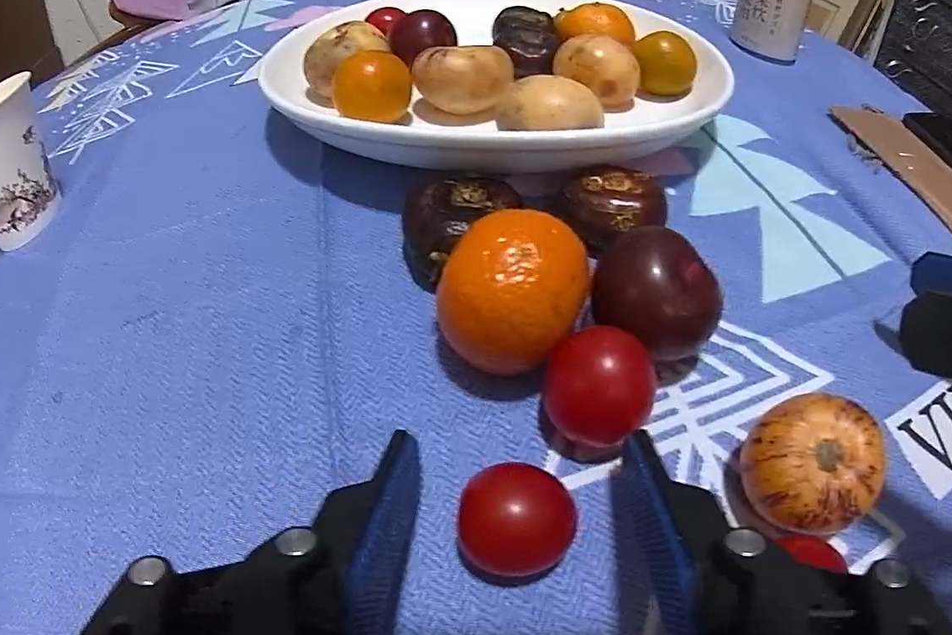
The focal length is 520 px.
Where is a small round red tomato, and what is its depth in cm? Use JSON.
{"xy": [515, 519], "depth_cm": 10.2}
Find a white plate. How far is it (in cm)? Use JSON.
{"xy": [635, 133], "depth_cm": 17.8}
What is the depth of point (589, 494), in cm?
12.9
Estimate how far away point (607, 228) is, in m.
0.177
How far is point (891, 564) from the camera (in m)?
0.061
